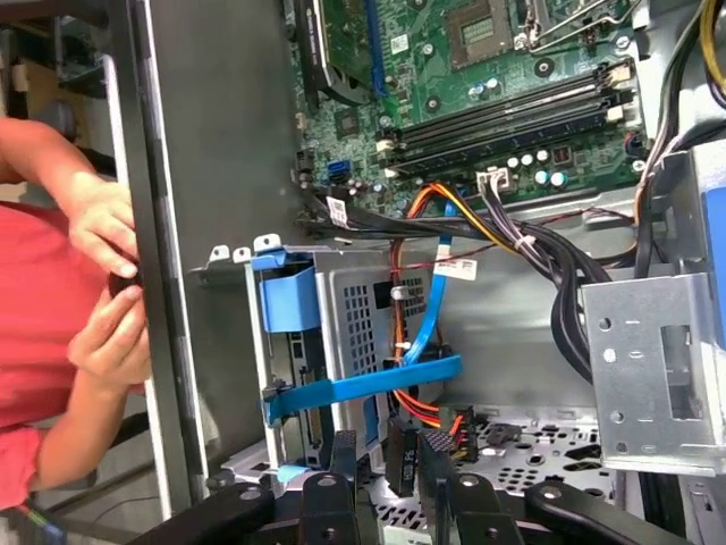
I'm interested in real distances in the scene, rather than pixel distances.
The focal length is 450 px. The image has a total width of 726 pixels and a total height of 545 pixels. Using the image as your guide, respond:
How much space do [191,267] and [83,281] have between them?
1.739 ft

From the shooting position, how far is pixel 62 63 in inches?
69.54

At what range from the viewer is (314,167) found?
376mm

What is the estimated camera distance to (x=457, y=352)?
0.340 meters

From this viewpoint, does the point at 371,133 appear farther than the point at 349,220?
Yes

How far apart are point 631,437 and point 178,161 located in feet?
0.815

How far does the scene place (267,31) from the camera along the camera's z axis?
0.362 metres

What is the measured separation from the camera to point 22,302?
1.994 ft

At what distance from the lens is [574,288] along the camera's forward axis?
0.206 metres

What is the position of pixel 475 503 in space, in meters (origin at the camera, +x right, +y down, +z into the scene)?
(0.027, 0.052, 0.103)

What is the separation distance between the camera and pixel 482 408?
33.2 cm

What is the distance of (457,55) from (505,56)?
0.033 meters

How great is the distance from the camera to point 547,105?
0.276 m

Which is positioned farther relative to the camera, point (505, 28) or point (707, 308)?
point (505, 28)

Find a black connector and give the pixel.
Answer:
[447,417]

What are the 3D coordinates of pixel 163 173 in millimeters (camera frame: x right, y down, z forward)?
(-107, -57, 244)

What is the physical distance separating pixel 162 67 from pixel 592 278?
0.253 m

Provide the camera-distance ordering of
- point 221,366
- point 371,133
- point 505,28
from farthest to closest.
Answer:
point 371,133, point 505,28, point 221,366

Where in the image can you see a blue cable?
[431,308]
